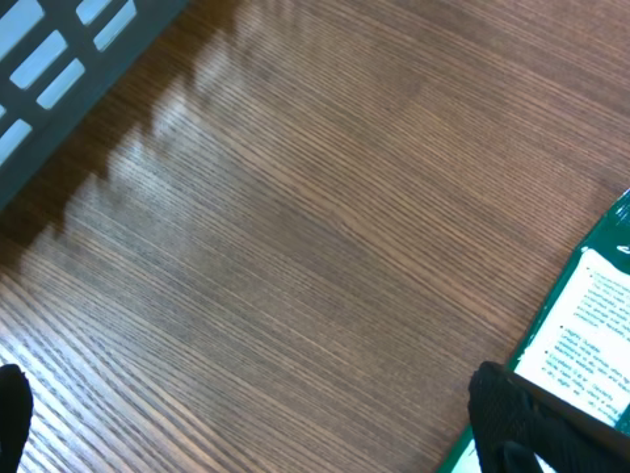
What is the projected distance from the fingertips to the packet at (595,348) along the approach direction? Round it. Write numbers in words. Nine centimetres.
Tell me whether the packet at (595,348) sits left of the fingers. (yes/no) No.
